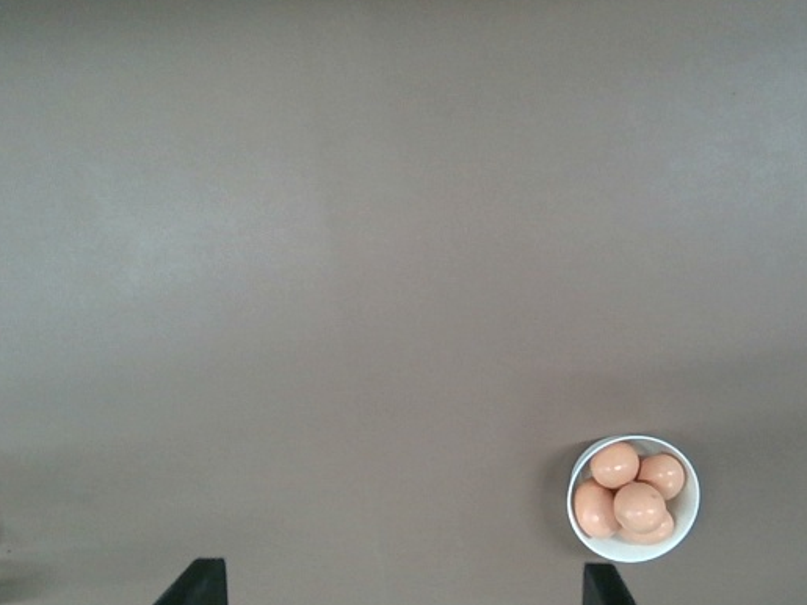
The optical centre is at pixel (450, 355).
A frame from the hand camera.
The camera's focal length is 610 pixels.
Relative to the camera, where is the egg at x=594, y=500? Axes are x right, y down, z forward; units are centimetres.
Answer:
12.8, 12.9, 53.8
